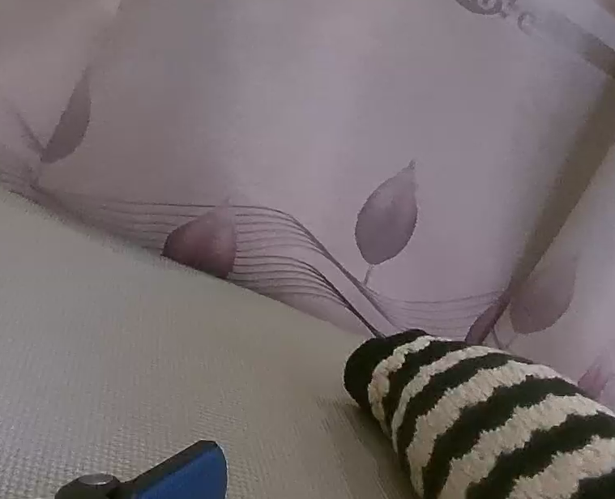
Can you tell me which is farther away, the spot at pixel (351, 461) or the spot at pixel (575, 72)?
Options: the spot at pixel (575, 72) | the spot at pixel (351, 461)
the spot at pixel (575, 72)
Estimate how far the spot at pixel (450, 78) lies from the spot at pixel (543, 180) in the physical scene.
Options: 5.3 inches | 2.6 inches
5.3 inches
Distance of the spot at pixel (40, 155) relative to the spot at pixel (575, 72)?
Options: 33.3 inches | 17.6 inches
17.6 inches
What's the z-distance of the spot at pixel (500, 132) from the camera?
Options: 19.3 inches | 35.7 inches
19.3 inches
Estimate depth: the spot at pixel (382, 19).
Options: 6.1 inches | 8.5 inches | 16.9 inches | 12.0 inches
16.9 inches
